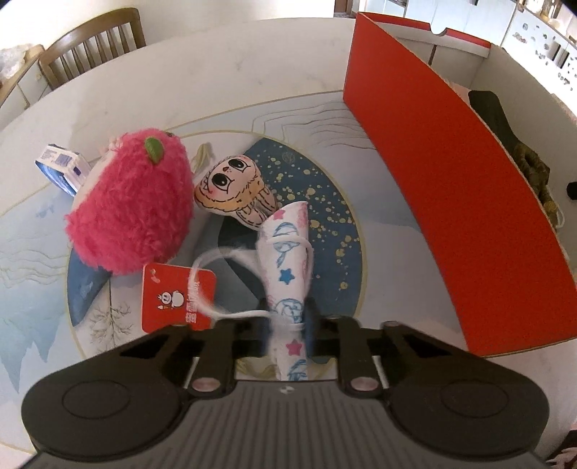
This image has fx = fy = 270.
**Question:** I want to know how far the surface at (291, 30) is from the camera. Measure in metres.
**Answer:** 0.357 metres

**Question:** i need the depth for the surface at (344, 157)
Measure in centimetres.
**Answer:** 22.6 centimetres

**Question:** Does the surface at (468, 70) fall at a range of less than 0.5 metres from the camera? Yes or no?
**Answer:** Yes

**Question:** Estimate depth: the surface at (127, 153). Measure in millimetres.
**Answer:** 120 millimetres

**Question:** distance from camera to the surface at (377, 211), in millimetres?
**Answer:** 203 millimetres

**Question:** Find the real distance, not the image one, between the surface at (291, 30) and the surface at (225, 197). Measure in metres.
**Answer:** 0.382 metres

